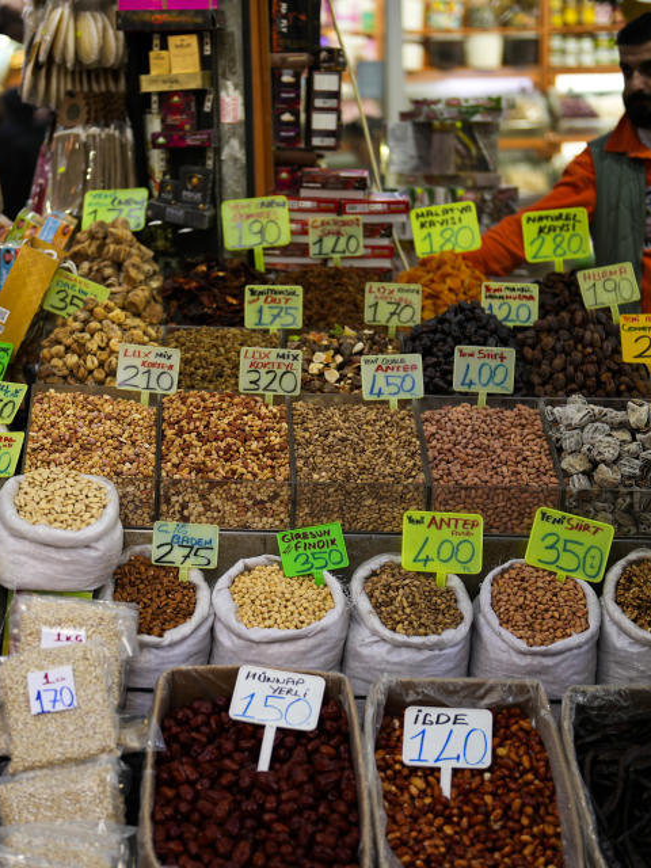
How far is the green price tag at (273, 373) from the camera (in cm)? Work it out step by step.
Edges: (238, 373), (301, 373)
Actual size ≈ 16.8 cm
Size in pixels = 301 - 238 = 63 px
Focal length ≈ 1080 px
Depth = focal length · actual size / size in pixels = 1080 · 16.8 / 63 = 288.0 cm
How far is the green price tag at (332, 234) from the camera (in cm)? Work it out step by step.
Edges: (307, 237), (363, 237)
Actual size ≈ 18.5 cm
Size in pixels = 363 - 307 = 56 px
Depth = focal length · actual size / size in pixels = 1080 · 18.5 / 56 = 356.8 cm
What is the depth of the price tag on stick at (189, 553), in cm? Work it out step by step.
Edges: (151, 549), (218, 549)
Actual size ≈ 15.8 cm
Size in pixels = 218 - 151 = 67 px
Depth = focal length · actual size / size in pixels = 1080 · 15.8 / 67 = 254.7 cm
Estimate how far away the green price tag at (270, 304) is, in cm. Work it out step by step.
Edges: (244, 307), (303, 307)
Actual size ≈ 17.2 cm
Size in pixels = 303 - 244 = 59 px
Depth = focal length · actual size / size in pixels = 1080 · 17.2 / 59 = 314.8 cm
